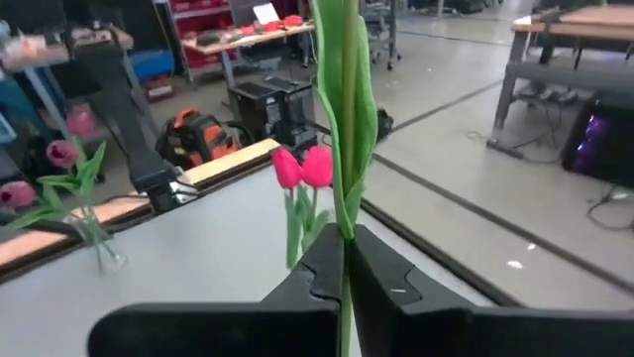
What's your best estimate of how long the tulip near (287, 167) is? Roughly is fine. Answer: 48 millimetres
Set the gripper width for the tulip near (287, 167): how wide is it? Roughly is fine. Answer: 27 millimetres
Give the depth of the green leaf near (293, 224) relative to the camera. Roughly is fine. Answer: 378 millimetres
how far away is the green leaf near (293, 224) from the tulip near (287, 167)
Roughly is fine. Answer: 70 millimetres
